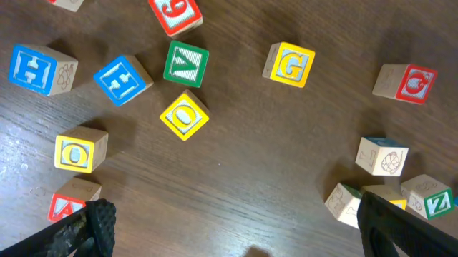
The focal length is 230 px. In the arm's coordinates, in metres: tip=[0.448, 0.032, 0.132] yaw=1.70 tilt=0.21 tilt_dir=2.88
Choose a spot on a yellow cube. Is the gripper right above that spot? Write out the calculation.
Yellow cube: at (77, 151)
Going straight down, the gripper lands at: (217, 127)
Gap right in the picture ≈ -0.120 m
Gap up in the picture ≈ -0.013 m
Picture right, in the arm's axes = (cos(yaw), sin(yaw)) = (cos(1.70), sin(1.70)) = (-0.129, 0.992)
Picture up, in the arm's axes = (-sin(yaw), cos(yaw)) = (-0.992, -0.129)
Move = gap right × picture right + gap up × picture up = -0.120 × (-0.129, 0.992) + (-0.013) × (-0.992, -0.129) = (0.028, -0.117) m
Target = tip + move = (0.448, 0.032) + (0.028, -0.117) = (0.476, -0.085) m
Length of the move = √(0.028² + (-0.117)²) = 0.120 m
Lined up (within 0.02 m)? 0.120 ≥ 0.02, so no
